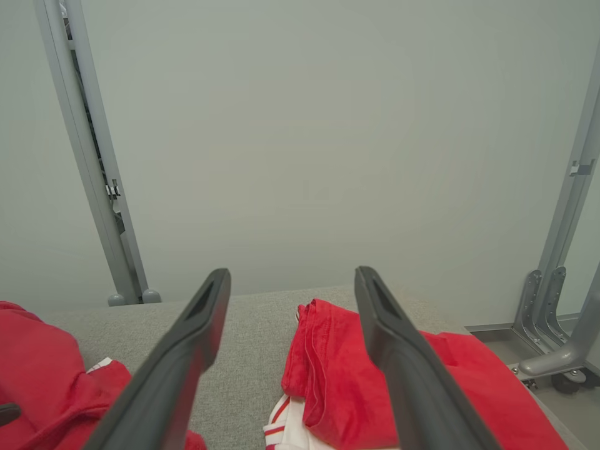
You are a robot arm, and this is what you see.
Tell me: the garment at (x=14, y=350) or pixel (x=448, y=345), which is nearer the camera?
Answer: The garment at (x=14, y=350) is in front.
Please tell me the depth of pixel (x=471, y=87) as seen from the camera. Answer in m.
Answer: The depth is 0.621 m.
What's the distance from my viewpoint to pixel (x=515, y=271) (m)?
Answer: I'd say 0.757 m.
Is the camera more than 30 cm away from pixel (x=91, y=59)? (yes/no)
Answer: yes
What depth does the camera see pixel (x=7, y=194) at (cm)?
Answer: 58.0 cm, roughly.
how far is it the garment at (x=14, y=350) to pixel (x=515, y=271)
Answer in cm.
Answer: It's about 91.8 cm.
